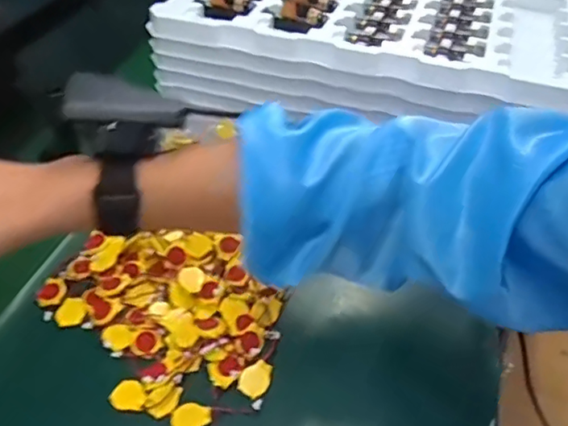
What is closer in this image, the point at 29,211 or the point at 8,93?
the point at 29,211

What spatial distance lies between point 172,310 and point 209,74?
24.8 centimetres

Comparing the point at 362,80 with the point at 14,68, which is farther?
the point at 14,68

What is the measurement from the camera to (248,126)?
0.329m

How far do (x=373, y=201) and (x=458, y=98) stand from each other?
0.632ft

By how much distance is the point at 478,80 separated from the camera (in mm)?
466

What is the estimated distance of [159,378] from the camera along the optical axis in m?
0.390

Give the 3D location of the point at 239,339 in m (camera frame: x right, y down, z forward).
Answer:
(-0.031, 0.090, 0.407)

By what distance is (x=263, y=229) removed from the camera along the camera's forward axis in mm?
352

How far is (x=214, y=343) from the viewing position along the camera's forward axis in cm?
40.1

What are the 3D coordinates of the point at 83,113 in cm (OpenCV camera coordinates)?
(-11.5, -5.8, 32.5)

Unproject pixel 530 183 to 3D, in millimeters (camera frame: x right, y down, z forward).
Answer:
(128, -16, 285)

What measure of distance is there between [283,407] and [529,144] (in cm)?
23.1

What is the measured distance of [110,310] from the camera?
1.400ft

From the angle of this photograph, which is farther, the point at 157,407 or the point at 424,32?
the point at 424,32

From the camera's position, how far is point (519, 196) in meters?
0.290

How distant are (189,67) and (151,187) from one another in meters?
0.240

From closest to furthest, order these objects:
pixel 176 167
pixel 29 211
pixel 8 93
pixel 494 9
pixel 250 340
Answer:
pixel 29 211 → pixel 176 167 → pixel 250 340 → pixel 494 9 → pixel 8 93

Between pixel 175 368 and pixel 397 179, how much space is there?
0.660 ft

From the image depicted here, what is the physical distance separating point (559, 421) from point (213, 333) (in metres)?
0.732

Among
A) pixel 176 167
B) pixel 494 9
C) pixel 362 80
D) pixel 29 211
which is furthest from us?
pixel 494 9

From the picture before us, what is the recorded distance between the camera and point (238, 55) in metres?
0.530

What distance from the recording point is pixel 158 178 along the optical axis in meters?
0.357
